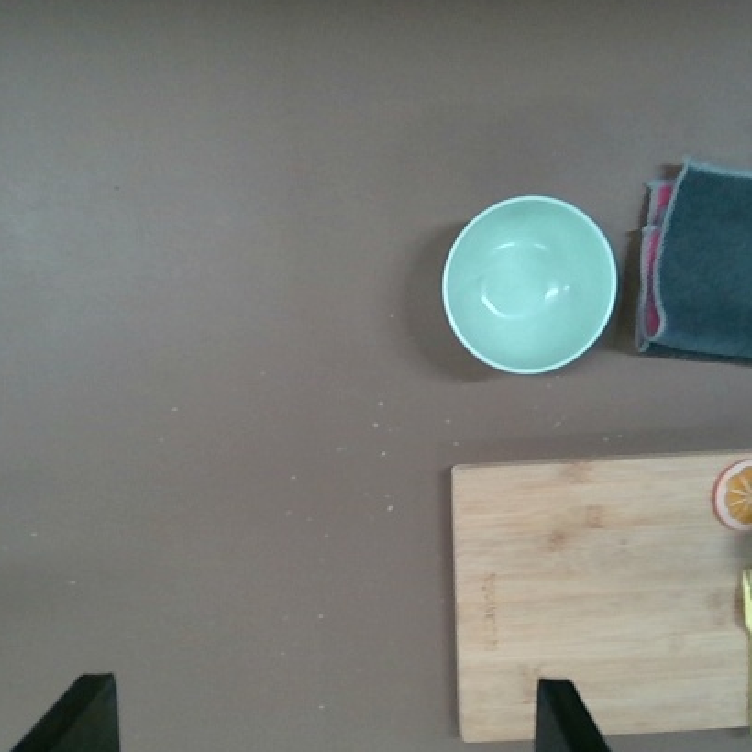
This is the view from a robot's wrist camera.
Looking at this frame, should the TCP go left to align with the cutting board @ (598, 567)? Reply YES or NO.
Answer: NO
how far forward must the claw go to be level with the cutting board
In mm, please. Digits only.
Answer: 390
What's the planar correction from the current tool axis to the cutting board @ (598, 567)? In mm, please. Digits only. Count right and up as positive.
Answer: [188, -89]
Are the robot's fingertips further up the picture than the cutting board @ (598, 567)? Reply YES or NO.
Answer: NO
